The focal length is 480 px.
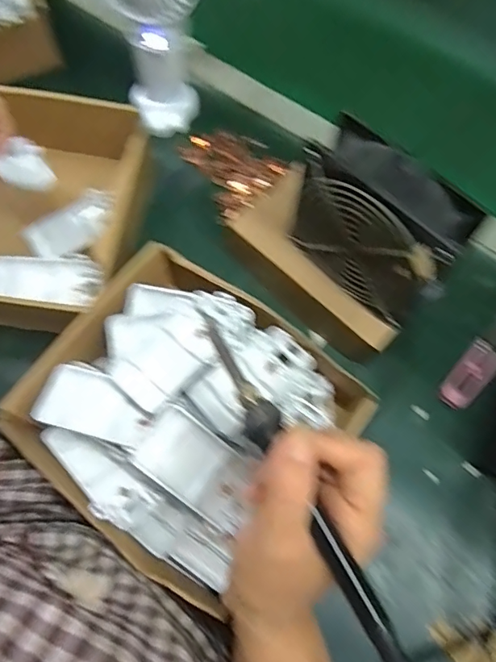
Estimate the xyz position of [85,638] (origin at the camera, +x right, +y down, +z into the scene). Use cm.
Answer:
(-8.3, 15.6, 24.9)

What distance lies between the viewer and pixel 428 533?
393 mm

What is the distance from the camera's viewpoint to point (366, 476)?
0.241m

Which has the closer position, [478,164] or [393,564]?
[393,564]

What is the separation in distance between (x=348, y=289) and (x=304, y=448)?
180mm

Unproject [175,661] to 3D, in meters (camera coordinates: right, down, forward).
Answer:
(-0.041, 0.185, 0.275)

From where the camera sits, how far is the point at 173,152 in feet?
1.589

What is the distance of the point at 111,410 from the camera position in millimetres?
342

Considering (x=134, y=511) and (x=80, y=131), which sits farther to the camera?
(x=80, y=131)

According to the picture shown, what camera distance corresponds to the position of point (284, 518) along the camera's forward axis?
232mm

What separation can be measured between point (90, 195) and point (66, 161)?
5.7 cm

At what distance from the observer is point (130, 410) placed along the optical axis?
1.132ft

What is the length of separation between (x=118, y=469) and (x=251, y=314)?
15.4 centimetres

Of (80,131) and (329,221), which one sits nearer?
(329,221)

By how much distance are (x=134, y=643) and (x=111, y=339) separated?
18.9 centimetres

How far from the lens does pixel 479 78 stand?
1.901 feet

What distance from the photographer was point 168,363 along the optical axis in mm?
339

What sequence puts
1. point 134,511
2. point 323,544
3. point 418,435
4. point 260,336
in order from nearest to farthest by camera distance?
point 323,544
point 134,511
point 260,336
point 418,435

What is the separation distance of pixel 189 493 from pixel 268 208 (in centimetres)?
23.8

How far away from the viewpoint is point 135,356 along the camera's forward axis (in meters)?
0.341

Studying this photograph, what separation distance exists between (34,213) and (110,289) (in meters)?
0.187

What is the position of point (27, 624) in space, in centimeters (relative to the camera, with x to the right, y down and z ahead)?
(-10.9, 14.4, 24.0)

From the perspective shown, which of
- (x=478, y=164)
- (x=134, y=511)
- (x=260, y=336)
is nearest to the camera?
(x=134, y=511)
